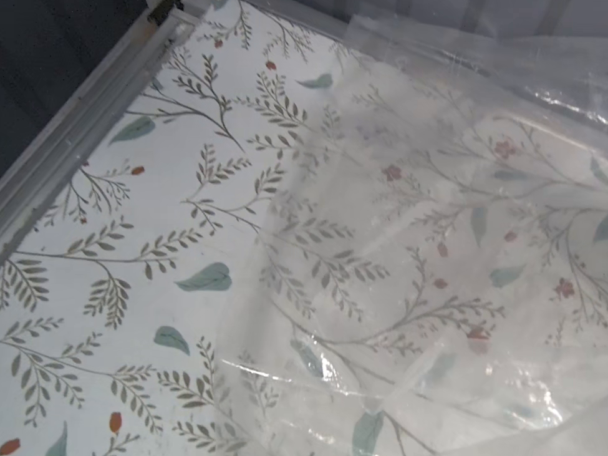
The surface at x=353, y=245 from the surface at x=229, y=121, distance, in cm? 12.6 cm.
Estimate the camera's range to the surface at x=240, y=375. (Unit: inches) 9.6 in.
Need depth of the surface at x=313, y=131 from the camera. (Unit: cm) 32.0 cm.
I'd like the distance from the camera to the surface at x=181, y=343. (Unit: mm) 254 mm.
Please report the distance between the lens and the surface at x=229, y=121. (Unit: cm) 32.5 cm.
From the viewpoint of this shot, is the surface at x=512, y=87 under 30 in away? Yes.
